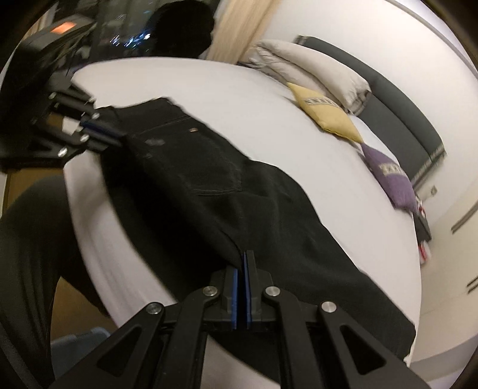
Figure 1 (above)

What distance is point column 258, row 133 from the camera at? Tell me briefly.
The camera is 49.7 cm from point column 258, row 133.

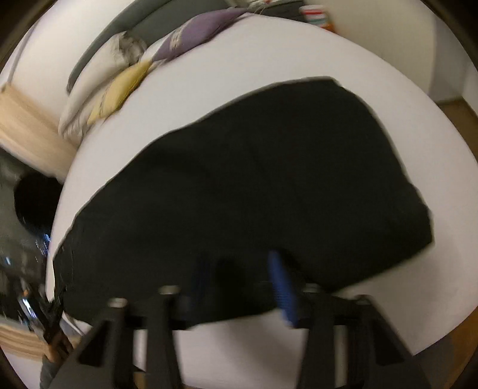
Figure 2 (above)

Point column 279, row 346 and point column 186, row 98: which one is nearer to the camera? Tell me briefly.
Point column 279, row 346, I think.

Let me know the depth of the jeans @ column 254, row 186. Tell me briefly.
Depth: 15.0 cm.

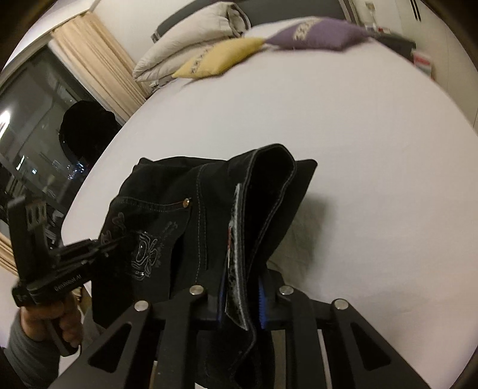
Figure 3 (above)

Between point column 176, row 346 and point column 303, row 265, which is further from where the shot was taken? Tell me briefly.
Point column 303, row 265 is further.

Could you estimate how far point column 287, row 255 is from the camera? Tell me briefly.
Depth: 17.2 cm.

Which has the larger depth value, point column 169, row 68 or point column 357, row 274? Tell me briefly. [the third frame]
That would be point column 169, row 68.

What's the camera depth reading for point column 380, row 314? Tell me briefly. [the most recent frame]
About 10.7 cm.

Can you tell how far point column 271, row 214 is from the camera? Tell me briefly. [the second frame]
Its depth is about 13.8 cm.

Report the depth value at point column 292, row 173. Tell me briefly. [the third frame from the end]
Maybe 43.4 cm.

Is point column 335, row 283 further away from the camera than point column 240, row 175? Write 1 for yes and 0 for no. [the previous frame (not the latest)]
0

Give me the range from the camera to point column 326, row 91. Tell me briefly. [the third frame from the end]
About 117.5 cm.

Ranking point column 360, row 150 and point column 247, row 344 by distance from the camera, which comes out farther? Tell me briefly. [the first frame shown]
Point column 360, row 150.

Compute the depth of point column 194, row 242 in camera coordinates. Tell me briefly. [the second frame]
Around 15.3 cm.

